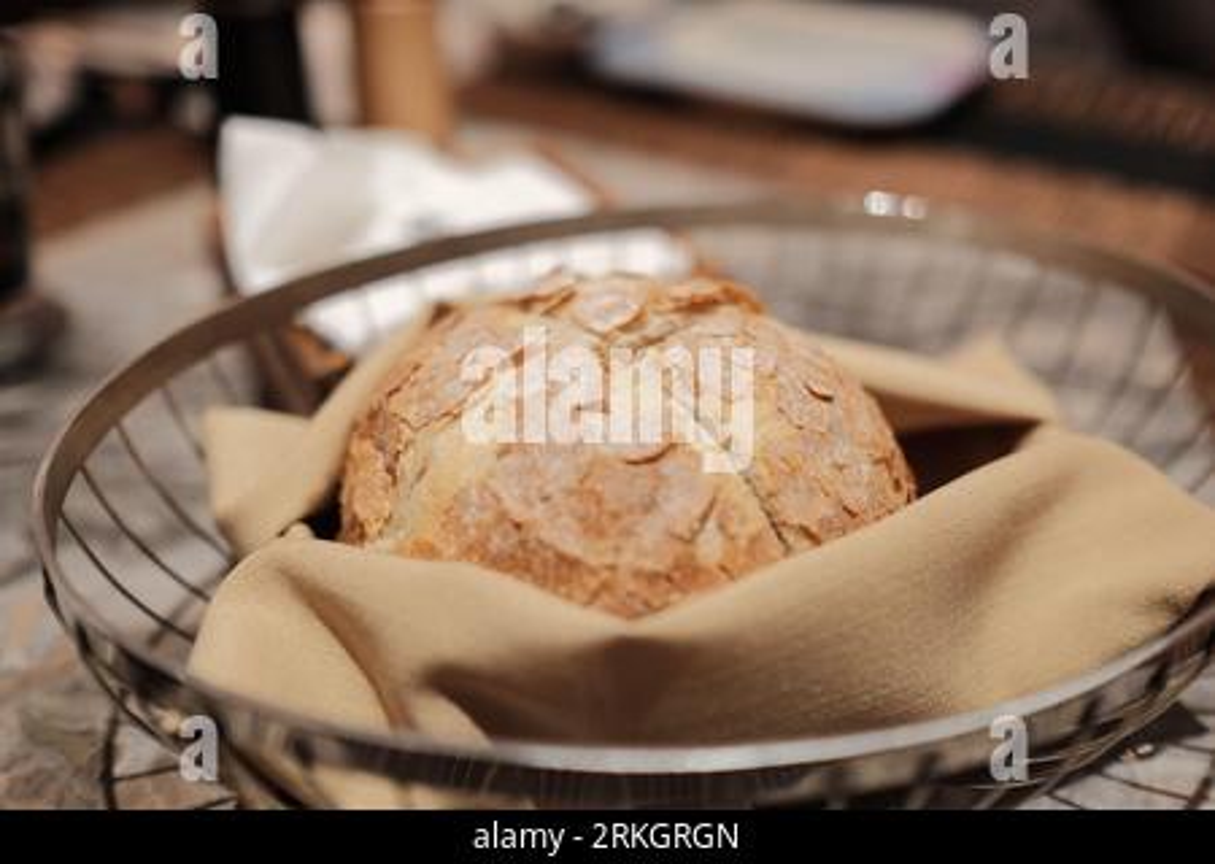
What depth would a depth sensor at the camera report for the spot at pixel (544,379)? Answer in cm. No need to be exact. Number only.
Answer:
47
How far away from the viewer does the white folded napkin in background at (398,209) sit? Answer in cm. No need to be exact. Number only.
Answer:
74
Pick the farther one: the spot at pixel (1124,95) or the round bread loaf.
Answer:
spot at pixel (1124,95)
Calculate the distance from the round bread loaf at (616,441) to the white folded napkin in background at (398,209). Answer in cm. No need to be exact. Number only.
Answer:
31
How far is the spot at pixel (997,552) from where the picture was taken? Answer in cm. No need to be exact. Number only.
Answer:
47
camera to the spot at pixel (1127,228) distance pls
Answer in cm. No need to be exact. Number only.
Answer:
80
